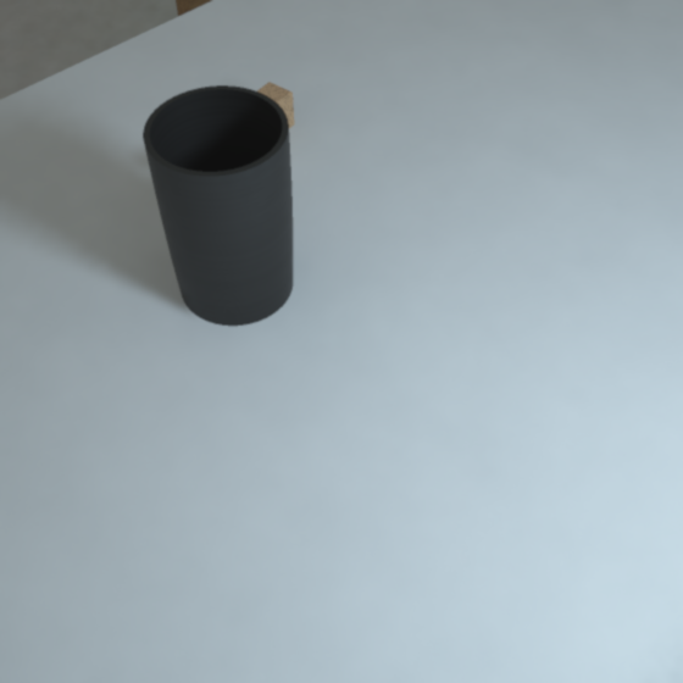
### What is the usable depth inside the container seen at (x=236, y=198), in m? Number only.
0.115

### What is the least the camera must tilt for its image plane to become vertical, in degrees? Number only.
50

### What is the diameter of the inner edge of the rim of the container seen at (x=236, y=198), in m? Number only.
0.069

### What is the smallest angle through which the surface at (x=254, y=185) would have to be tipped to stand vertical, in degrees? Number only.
0

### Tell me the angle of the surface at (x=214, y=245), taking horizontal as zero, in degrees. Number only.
89

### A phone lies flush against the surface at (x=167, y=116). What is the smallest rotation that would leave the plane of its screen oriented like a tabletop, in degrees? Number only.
89

